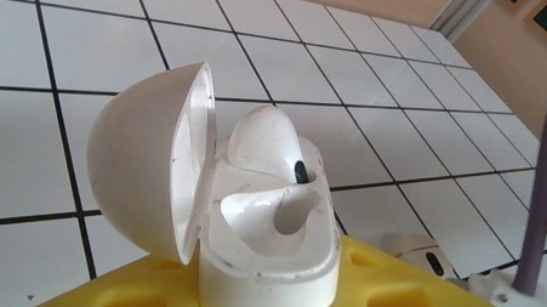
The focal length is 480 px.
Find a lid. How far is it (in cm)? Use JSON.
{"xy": [152, 137], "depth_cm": 7.7}
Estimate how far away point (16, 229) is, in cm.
25.7
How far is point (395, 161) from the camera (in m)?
0.48
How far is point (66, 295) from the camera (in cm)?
7.0
